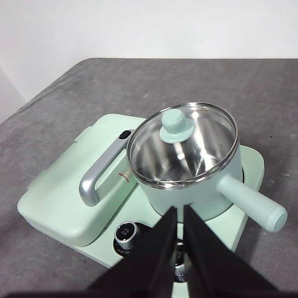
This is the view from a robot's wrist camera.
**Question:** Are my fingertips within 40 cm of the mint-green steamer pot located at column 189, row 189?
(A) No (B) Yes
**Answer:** B

